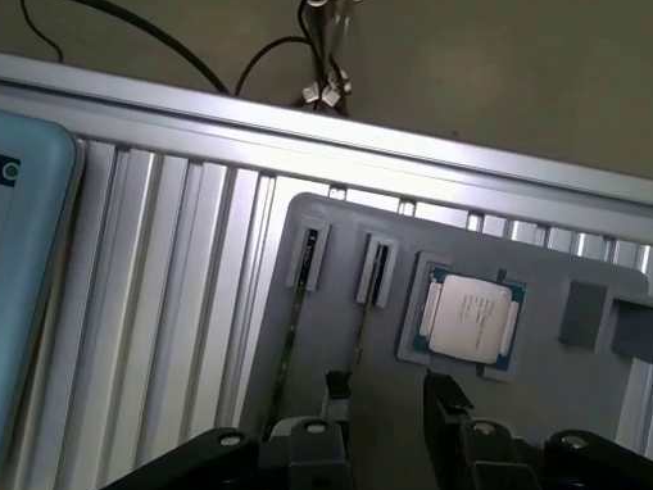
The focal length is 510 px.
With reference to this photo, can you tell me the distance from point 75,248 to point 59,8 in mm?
1111

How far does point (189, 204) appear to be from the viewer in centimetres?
28.3

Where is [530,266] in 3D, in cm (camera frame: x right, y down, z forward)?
(11.3, 1.2, 27.4)

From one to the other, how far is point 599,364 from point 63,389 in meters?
0.30

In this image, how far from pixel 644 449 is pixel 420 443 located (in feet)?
0.44

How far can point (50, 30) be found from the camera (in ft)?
3.74

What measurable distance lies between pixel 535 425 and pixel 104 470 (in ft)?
0.79

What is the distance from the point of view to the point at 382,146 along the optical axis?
283 millimetres

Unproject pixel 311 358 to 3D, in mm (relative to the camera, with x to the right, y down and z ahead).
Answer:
(-8, 61, 273)

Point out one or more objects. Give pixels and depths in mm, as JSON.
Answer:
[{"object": "square silver processor chip", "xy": [471, 320], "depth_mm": 260}, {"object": "holder", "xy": [545, 382], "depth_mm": 274}]

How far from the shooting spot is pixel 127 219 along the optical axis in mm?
281

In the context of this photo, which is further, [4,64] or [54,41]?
[54,41]

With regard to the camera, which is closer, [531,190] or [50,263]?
[50,263]

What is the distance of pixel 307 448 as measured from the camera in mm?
97

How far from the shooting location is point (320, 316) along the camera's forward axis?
0.27 m

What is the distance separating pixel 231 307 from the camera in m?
0.28

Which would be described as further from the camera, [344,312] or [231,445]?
[344,312]

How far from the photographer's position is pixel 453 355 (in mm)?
260
